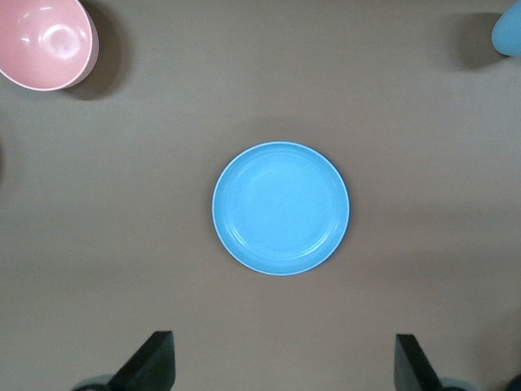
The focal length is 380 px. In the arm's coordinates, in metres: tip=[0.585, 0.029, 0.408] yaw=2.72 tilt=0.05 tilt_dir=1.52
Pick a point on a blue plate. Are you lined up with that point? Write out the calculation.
Blue plate: pixel (280, 208)
Going straight down, the gripper lands at: (298, 203)
Gap right in the picture ≈ -0.025 m
Gap up in the picture ≈ -0.007 m
Picture right, in the arm's axes = (cos(yaw), sin(yaw)) = (cos(2.72), sin(2.72)) = (-0.912, 0.409)
Picture up, in the arm's axes = (-sin(yaw), cos(yaw)) = (-0.409, -0.912)
Move = gap right × picture right + gap up × picture up = -0.025 × (-0.912, 0.409) + (-0.007) × (-0.409, -0.912) = (0.026, -0.004) m
Goal = tip + move = (0.585, 0.029) + (0.026, -0.004) = (0.611, 0.025) m
Length of the move = √(0.026² + (-0.004)²) = 0.026 m
Lined up (within 0.02 m)? 0.026 ≥ 0.02, so no
